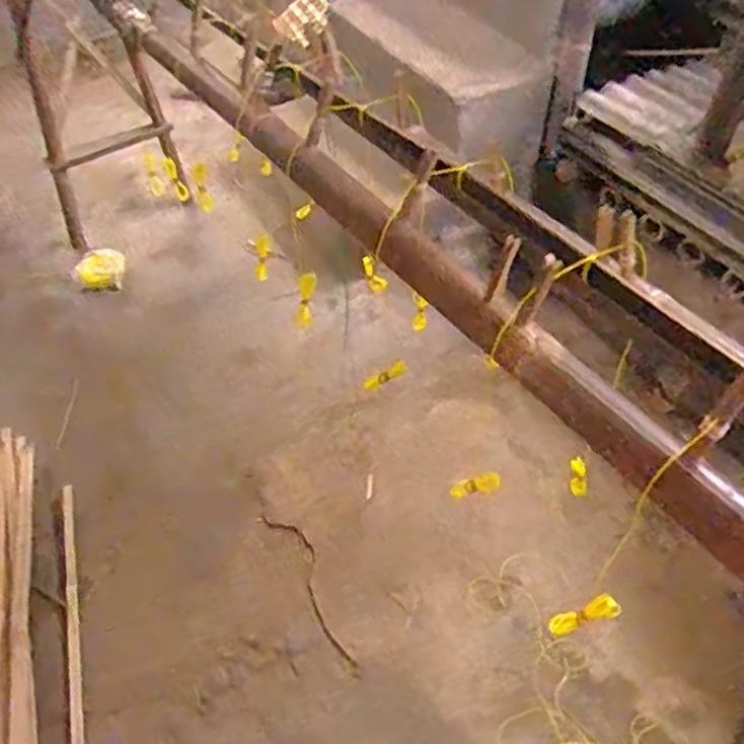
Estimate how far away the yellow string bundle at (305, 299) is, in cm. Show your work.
Edge pixels: (307, 272), (305, 326)
True span ≈ 7.9 cm
Span in pixels = √((307 − 305)² + (326 − 272)²) = 54 px
Focal length ≈ 680 px
Depth = focal length × true span / span in pixels = 680 × 7.9 / 54 = 99.5 cm
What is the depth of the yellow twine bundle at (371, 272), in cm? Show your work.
Edge pixels: (363, 257), (382, 292)
True span ≈ 7.5 cm
Span in pixels = √((382 − 363)² + (292 − 257)²) = 40 px
Depth = focal length × true span / span in pixels = 680 × 7.5 / 40 = 127.5 cm
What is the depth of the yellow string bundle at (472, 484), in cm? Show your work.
Edge pixels: (450, 493), (501, 479)
True span ≈ 6.2 cm
Span in pixels = √((501 − 450)² + (493 − 479)²) = 53 px
Depth = focal length × true span / span in pixels = 680 × 6.2 / 53 = 79.5 cm
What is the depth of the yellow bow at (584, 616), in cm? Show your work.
Edge pixels: (547, 627), (618, 603)
True span ≈ 7.8 cm
Span in pixels = √((618 − 547)² + (627 − 603)²) = 75 px
Depth = focal length × true span / span in pixels = 680 × 7.8 / 75 = 70.7 cm
